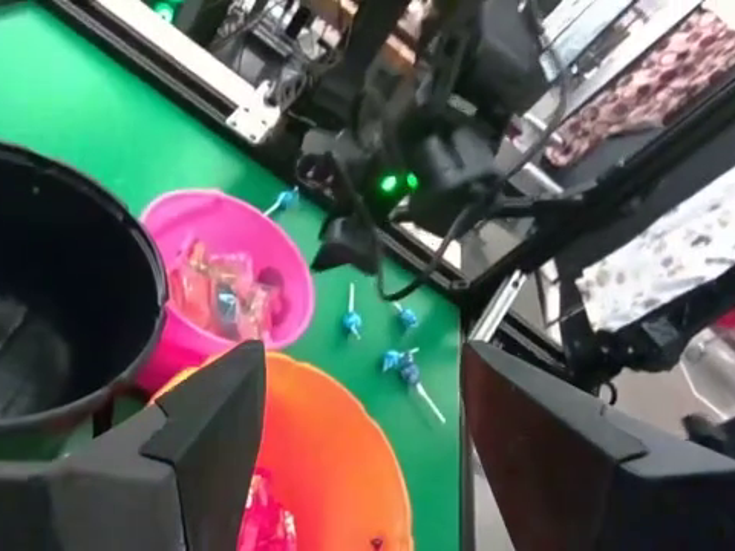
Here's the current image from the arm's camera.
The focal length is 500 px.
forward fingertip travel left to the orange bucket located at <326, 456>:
7.3 in
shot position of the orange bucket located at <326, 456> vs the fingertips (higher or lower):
lower
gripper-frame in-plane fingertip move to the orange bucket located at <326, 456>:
left 0.4 in / down 7.0 in
